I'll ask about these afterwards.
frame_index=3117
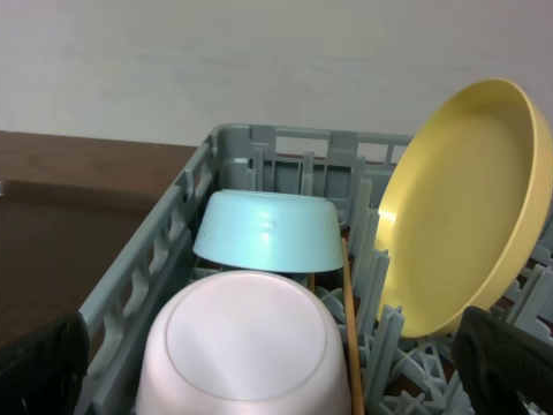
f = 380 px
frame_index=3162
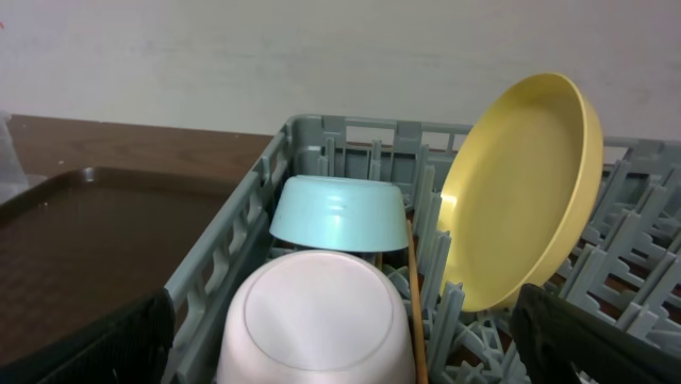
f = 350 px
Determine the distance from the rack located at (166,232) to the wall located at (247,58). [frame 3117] approximately 37 cm
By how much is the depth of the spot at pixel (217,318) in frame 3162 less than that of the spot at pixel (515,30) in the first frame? 27 cm
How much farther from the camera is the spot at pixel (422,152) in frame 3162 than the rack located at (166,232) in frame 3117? 15 cm
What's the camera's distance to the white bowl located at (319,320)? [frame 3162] approximately 18 cm
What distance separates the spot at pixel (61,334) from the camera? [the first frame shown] approximately 8 cm
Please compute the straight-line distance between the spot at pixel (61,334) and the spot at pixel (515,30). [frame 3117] approximately 62 cm
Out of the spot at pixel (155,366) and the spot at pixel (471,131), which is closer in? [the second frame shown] the spot at pixel (155,366)
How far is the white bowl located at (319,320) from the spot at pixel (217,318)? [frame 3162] approximately 9 cm
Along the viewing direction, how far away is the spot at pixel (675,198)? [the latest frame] approximately 41 cm
